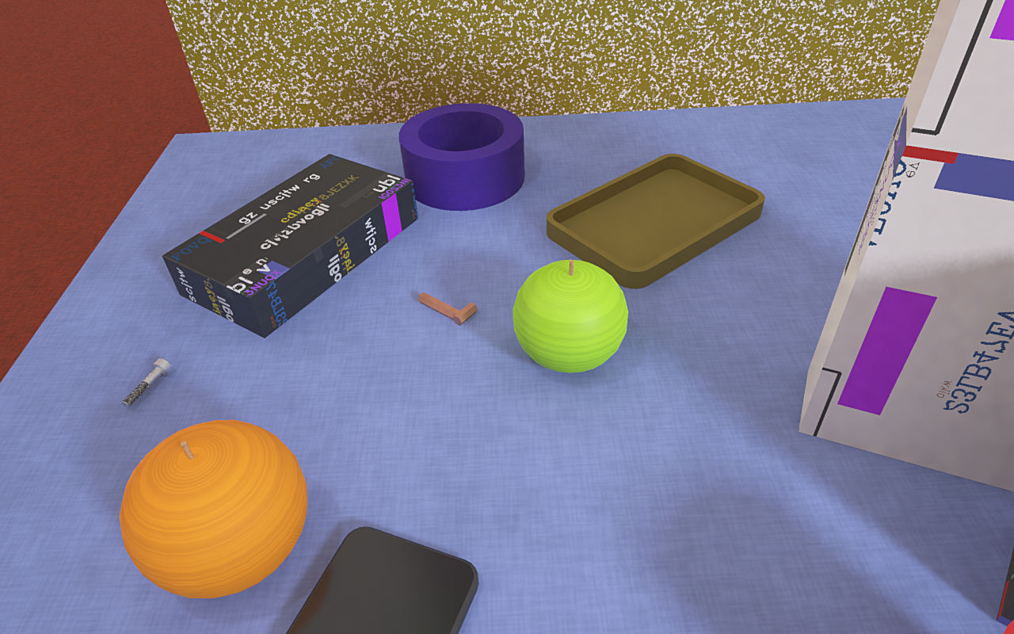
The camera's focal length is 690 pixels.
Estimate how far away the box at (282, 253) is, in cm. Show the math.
Physical span ≈ 18.6 cm
Opposite edges: (200, 304), (407, 178)
Span in the image = √((407 − 200)² + (304 − 178)²) = 242 px
Distance from the camera = focal length × physical span / span in the image = 690 × 18.6 / 242 = 53.0 cm
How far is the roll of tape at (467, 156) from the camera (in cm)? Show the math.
Physical span ≈ 10.4 cm
Opposite edges: (403, 159), (524, 154)
Span in the image = √((524 − 403)² + (159 − 154)²) = 121 px
Distance from the camera = focal length × physical span / span in the image = 690 × 10.4 / 121 = 59.3 cm
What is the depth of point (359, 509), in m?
0.379
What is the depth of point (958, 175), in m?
0.283
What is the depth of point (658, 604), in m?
0.333
